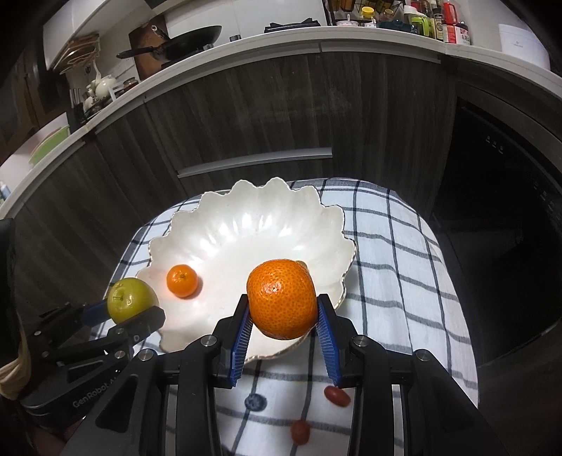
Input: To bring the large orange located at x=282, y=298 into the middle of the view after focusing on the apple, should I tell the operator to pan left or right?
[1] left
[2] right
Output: 2
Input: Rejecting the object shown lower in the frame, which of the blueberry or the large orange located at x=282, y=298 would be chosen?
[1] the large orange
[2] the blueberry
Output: 1
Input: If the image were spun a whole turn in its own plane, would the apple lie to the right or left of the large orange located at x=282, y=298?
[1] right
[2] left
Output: 2
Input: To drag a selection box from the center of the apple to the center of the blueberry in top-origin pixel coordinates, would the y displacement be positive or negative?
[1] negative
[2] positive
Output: 2
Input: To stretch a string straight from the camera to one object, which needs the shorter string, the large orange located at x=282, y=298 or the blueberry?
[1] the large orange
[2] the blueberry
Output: 1
